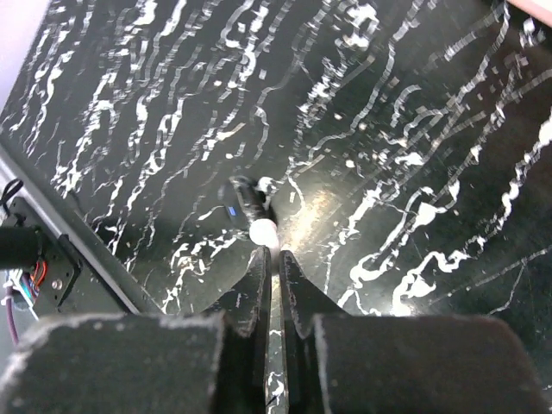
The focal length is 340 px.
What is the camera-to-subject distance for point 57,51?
540mm

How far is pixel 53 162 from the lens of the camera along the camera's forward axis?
0.517m

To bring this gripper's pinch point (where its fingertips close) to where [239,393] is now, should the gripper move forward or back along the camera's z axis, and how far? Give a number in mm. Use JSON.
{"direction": "back", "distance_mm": 97}

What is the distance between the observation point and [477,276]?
0.262 meters

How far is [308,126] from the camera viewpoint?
337 millimetres

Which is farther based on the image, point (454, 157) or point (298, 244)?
point (298, 244)

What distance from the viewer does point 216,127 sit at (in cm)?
38.6

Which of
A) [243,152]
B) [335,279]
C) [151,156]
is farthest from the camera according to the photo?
[151,156]

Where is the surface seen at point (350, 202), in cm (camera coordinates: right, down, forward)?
(6.5, -0.8, 31.1)

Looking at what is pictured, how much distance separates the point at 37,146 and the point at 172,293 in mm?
366

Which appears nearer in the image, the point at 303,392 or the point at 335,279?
the point at 303,392

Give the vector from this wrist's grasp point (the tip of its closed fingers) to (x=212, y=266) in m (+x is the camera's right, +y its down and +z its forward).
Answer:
(-0.072, 0.042, 0.222)

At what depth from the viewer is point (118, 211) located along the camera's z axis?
1.459 ft

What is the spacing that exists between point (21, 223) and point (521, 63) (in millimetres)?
663

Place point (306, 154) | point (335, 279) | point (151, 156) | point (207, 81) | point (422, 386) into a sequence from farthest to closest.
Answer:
point (151, 156), point (207, 81), point (306, 154), point (335, 279), point (422, 386)

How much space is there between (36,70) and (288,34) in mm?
468

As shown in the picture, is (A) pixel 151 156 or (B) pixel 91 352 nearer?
(B) pixel 91 352

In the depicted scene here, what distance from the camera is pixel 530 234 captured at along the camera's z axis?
25.0cm

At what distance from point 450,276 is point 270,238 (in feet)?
0.622

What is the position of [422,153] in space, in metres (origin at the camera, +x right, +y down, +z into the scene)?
(0.122, -0.049, 0.288)

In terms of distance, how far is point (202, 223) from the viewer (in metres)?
0.383

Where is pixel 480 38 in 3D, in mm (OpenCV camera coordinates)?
(167, -142, 276)

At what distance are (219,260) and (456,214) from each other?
9.27 inches

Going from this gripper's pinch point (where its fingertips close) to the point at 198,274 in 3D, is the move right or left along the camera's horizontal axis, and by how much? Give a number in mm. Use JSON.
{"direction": "left", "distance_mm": 88}

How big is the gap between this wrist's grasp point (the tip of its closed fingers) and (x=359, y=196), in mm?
179

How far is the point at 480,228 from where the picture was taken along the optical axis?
0.264 meters

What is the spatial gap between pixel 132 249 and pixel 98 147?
0.162m
